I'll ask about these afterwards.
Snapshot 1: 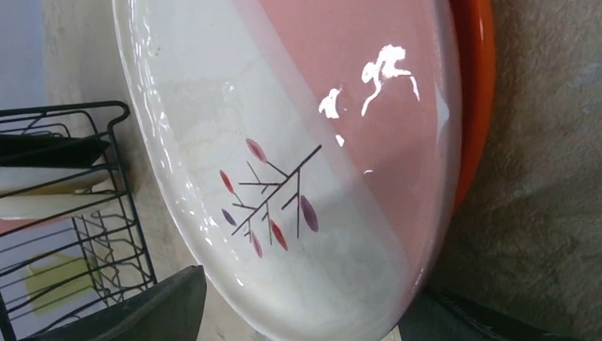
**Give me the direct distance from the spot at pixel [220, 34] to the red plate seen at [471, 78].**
4.0 in

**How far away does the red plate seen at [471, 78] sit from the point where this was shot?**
3.5 in

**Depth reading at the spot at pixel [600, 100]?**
3.5 in

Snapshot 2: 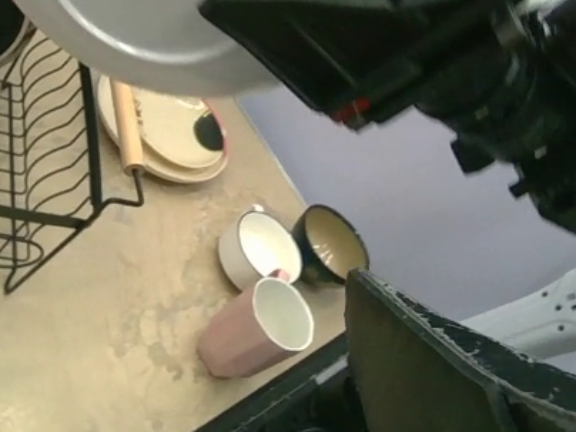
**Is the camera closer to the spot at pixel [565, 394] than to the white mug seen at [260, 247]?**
Yes

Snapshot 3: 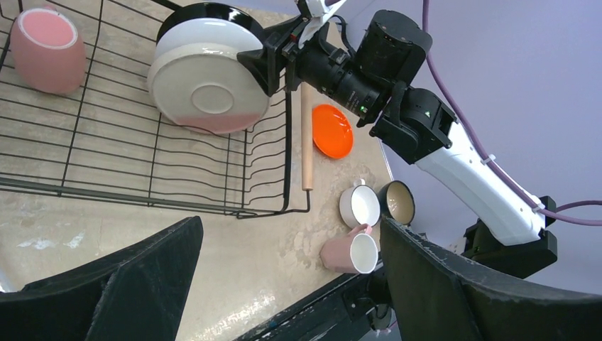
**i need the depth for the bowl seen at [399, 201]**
32.8 in

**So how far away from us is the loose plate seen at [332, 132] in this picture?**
32.7 in

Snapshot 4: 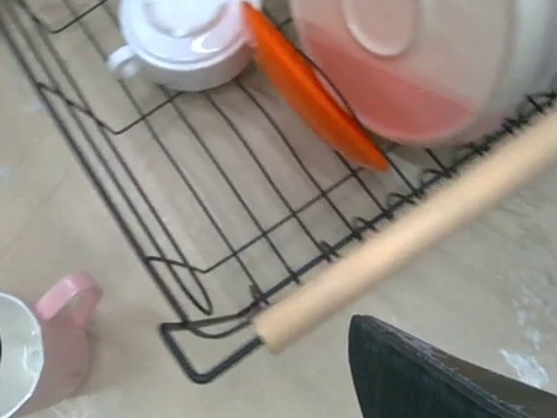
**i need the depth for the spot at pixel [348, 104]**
18.2 in

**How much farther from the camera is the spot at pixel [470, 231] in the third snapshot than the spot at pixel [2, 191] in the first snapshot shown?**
7.5 in

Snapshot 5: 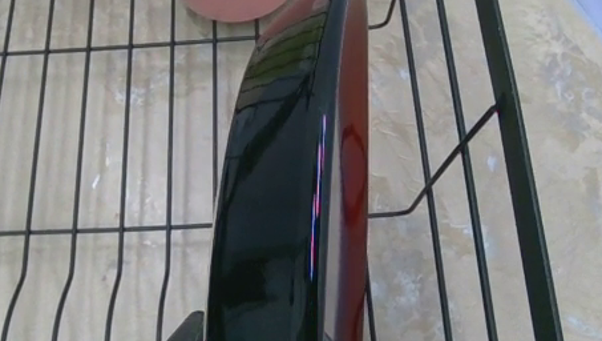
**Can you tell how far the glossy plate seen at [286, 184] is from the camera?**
4.1 in

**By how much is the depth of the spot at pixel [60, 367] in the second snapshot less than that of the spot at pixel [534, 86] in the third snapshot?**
4.5 in

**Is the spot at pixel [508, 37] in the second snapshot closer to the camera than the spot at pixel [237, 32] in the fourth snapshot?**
Yes

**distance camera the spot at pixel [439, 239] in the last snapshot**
13.0 in

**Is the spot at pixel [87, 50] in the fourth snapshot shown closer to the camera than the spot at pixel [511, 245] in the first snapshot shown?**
No

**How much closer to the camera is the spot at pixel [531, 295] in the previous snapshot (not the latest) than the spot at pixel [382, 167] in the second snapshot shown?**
20.9 in

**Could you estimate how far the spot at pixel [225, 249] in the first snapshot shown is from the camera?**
8.3 in

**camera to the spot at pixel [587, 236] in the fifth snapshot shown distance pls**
13.1 in

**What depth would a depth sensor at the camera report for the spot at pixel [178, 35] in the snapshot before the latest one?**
16.9 in

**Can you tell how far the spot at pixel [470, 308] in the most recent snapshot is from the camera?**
12.5 in

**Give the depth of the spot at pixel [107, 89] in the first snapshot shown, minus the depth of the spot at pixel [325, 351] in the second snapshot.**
-18.0 in

